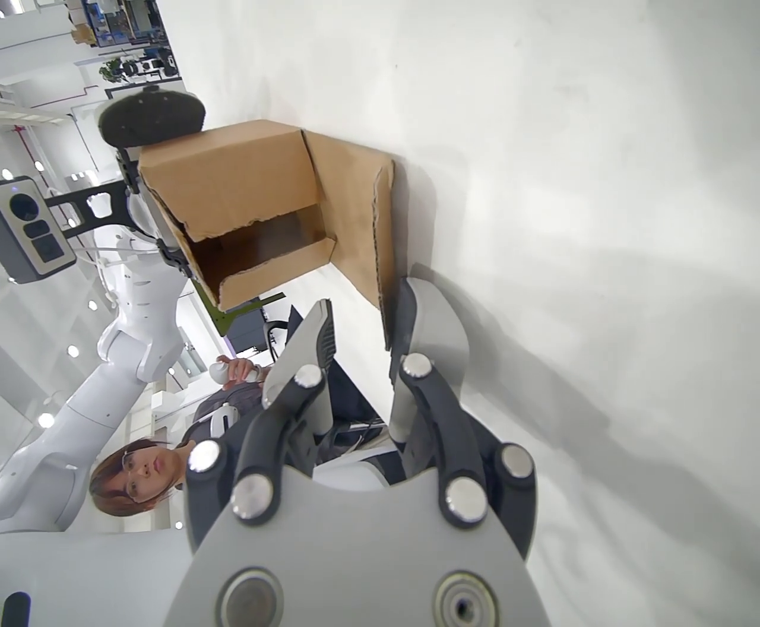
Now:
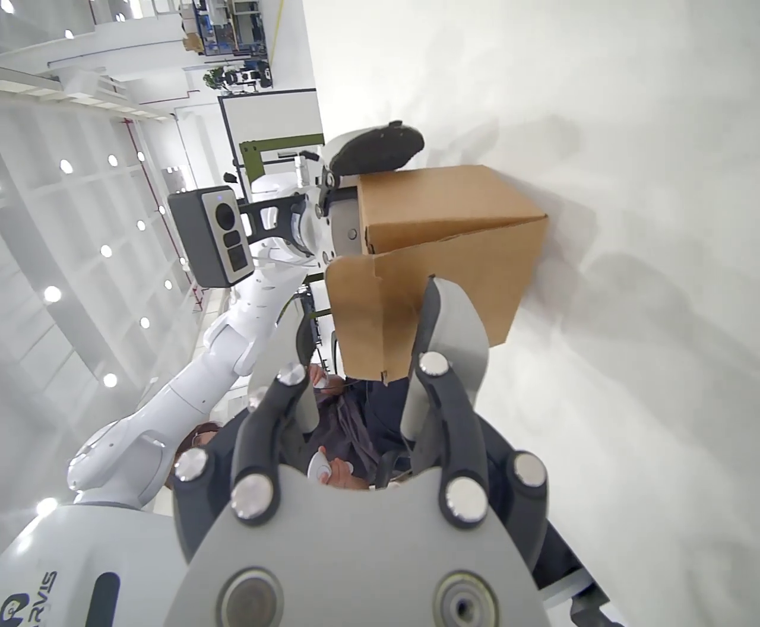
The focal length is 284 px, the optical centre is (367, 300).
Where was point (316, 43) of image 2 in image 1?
[165, 19]
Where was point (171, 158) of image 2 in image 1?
[75, 164]
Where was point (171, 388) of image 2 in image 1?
[69, 407]
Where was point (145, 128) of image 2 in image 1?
[40, 134]
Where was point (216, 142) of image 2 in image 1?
hidden
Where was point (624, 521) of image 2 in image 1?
hidden
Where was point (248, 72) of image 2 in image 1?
[149, 61]
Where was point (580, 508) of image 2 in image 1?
hidden
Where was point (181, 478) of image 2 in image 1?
on the gripper
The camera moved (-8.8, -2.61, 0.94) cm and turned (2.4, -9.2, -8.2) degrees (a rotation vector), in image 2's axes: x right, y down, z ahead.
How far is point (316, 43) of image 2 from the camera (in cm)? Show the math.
Match in image 1: (165, 19)
Lens distortion: too large to triangulate
Depth ~ 40.7 cm
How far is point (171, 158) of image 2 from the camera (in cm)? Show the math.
Match in image 1: (75, 164)
Lens distortion: too large to triangulate
Depth ~ 598.3 cm
